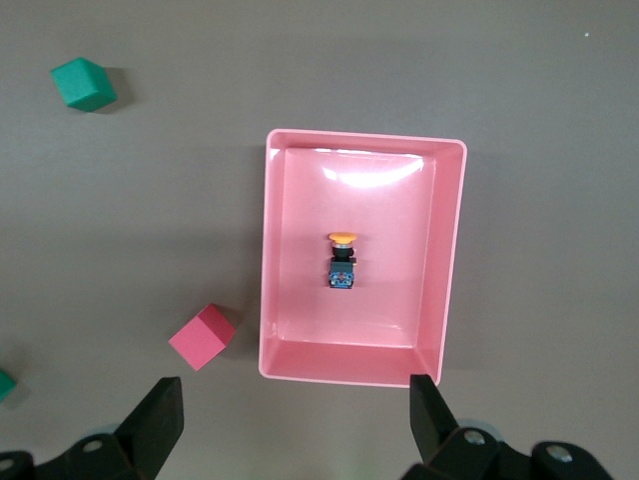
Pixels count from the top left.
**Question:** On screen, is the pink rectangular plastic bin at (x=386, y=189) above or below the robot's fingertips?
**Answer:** above

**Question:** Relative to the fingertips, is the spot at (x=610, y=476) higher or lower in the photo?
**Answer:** lower

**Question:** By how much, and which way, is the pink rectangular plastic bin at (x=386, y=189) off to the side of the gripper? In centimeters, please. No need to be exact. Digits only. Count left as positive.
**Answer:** -11

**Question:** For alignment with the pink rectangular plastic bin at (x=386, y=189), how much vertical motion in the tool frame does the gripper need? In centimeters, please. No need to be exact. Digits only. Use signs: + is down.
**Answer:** -9

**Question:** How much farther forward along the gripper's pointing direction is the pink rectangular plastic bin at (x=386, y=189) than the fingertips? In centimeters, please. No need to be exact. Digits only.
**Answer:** 41

